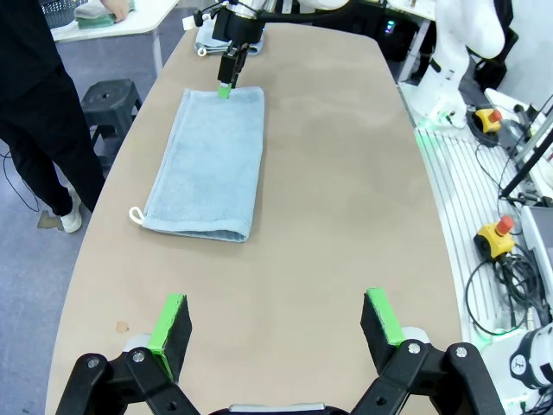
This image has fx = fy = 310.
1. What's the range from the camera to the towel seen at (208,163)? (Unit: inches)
Approximately 20.7 in
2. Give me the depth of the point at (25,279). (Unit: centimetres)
Approximately 119.0 cm
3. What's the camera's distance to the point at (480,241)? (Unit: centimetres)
Approximately 64.6 cm
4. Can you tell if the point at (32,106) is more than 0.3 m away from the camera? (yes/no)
Yes
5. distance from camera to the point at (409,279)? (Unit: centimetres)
Approximately 44.8 cm
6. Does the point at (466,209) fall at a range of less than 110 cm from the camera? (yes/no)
Yes
